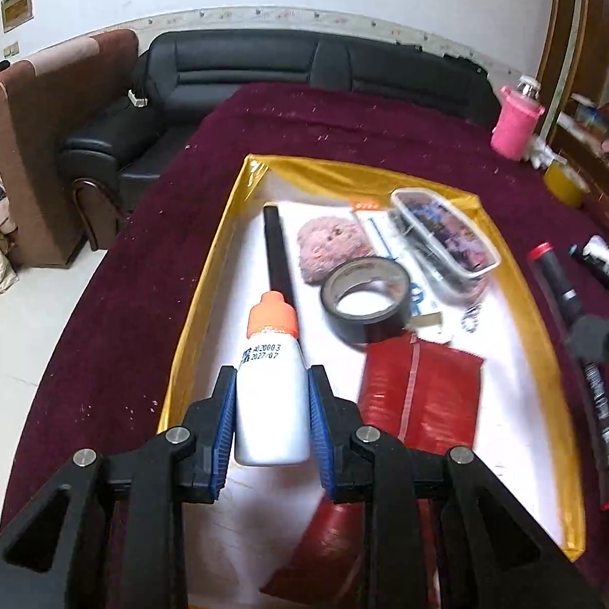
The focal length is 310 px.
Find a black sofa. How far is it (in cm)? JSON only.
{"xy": [274, 69], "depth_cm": 114.4}
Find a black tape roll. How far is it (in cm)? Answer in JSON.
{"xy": [368, 298], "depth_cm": 20.1}
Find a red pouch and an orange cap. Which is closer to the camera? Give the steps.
Red pouch: at (421, 394), depth ≈ 14.3 cm
Orange cap: at (272, 317), depth ≈ 12.0 cm
Comparison: 12.0 < 14.3
Answer: orange cap
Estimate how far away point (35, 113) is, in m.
0.724
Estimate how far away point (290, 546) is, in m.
0.112
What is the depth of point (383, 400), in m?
0.141
